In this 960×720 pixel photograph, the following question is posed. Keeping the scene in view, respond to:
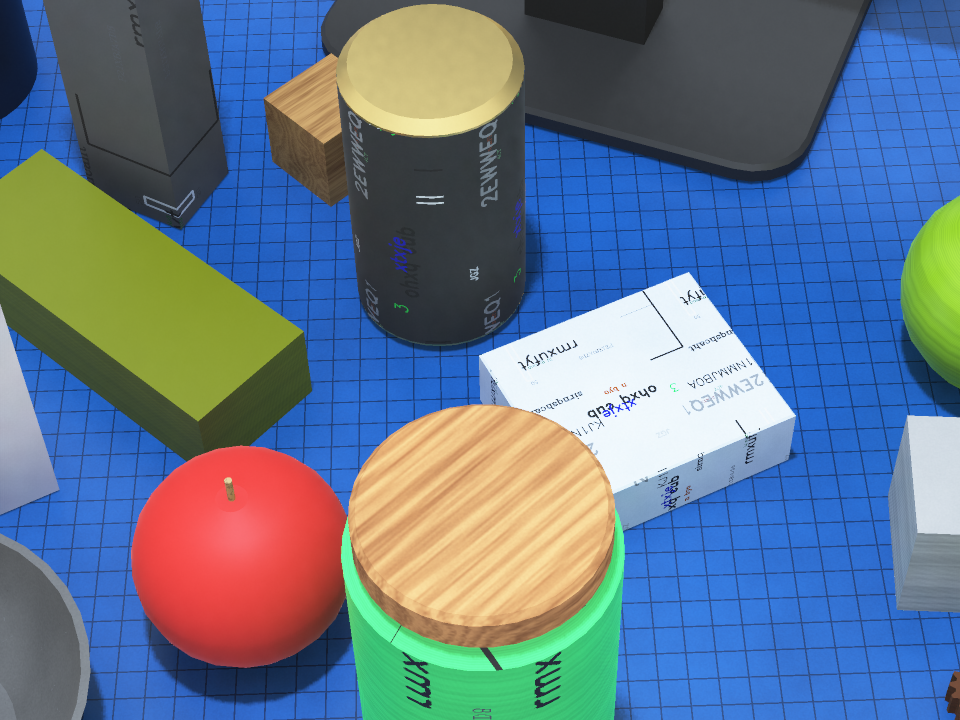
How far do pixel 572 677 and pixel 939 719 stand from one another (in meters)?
0.17

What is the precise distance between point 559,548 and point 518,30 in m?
0.38

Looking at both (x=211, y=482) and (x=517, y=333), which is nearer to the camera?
(x=211, y=482)

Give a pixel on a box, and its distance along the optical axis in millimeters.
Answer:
(650, 396), 730 millimeters

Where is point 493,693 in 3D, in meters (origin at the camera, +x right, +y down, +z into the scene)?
(0.004, 0.092, 0.557)

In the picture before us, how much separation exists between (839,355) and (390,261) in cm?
17.7

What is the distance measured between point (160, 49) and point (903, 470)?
312 millimetres

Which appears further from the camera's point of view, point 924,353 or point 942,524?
point 924,353

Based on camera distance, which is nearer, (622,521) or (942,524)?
(942,524)

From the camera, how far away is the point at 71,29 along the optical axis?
0.76 meters

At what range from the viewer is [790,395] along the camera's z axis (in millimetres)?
764

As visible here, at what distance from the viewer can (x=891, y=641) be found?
2.289 feet

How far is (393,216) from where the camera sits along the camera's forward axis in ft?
2.38

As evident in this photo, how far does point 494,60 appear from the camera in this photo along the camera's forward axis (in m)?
0.70

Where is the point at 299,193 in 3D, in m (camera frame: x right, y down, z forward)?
(-0.074, -0.069, 0.834)

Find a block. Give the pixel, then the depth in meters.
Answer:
[141,315], 0.748 meters

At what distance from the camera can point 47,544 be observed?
729 millimetres

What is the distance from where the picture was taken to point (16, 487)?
73.0 centimetres

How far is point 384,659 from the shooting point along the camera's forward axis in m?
0.56
